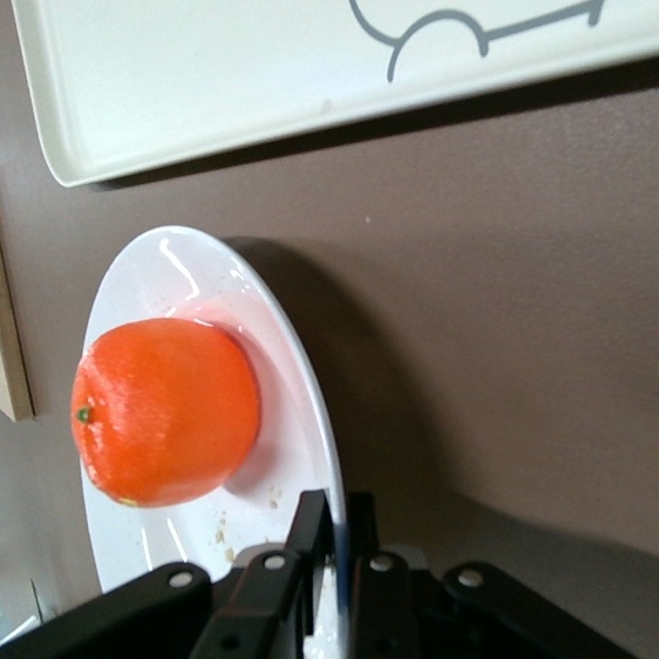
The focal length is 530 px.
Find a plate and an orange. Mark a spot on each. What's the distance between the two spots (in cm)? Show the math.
Plate: at (173, 273), depth ≈ 20.3 cm
Orange: at (164, 394), depth ≈ 17.9 cm
Offset in the image plane ≈ 4.4 cm
Depth offset = 20.3 - 17.9 = 2.4 cm
Distance = sqrt(offset in the image plane^2 + depth offset^2) = sqrt(4.4^2 + 2.4^2) = 5.0 cm
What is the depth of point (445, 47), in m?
0.135
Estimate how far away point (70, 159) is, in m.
0.308
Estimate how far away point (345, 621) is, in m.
0.128
